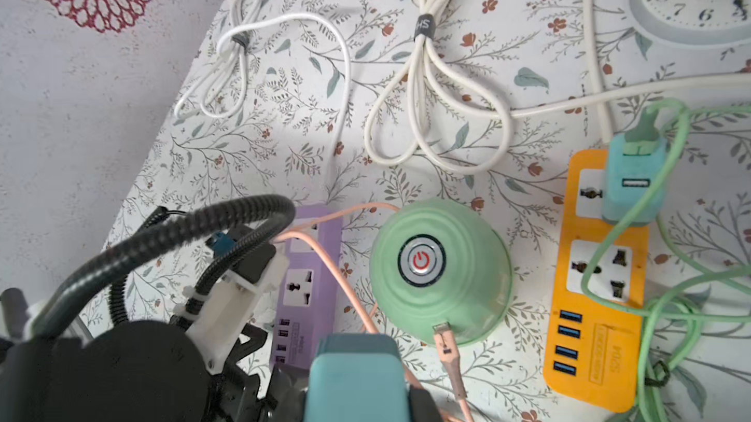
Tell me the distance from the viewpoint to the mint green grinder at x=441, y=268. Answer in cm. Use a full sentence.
From the lens, the mint green grinder at x=441, y=268 is about 19.8 centimetres away.
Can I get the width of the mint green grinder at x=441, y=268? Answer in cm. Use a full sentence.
Side to side, the width of the mint green grinder at x=441, y=268 is about 8.5 centimetres.
